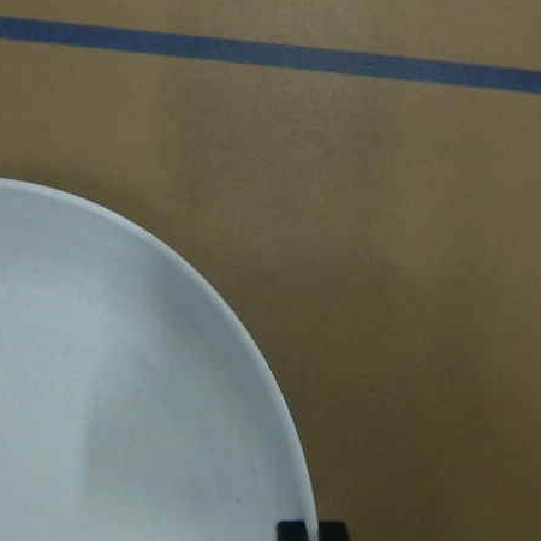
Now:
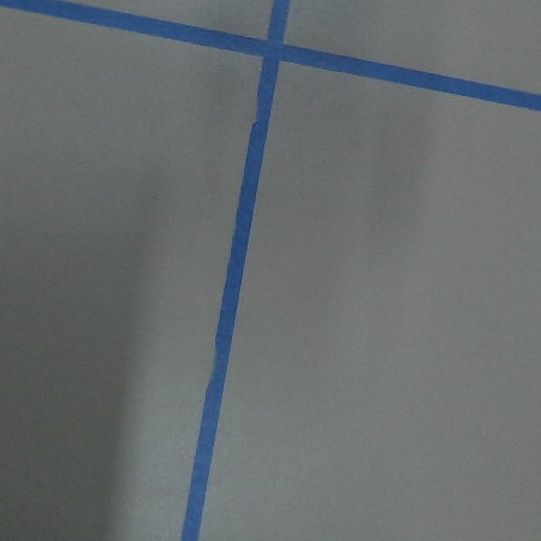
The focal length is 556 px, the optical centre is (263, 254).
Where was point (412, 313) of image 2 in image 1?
out of view
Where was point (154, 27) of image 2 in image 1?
[495, 76]
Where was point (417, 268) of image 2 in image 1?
out of view
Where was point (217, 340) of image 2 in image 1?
out of view
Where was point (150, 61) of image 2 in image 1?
[496, 124]
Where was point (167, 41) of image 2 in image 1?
[516, 94]
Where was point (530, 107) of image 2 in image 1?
out of view
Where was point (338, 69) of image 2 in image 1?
out of view
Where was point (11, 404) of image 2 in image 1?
out of view
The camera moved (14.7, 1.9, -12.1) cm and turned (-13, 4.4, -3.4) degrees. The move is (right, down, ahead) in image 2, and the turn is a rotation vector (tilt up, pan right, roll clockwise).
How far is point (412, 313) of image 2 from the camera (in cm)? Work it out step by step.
In image 1: out of view, so can't triangulate
Estimated depth ≈ 34.6 cm
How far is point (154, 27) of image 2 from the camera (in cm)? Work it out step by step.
In image 1: (495, 76)
Lens distortion: small
With the camera's turn undone = (495, 76) rotated by (13, -4.4, 3.4) degrees = (482, -54)
Parallax in x = 482 − 154 = 328 px
Pixels from centre = 482 − 263 = 219 px
Depth = (focal length × move right − pixels from centre × move ahead) / parallax = (556 × 14.7 − 219 × (-12.1)) / 328 = (8173.2 − (-2649.9)) / 328 = 10823.1 / 328 = 33.0 cm
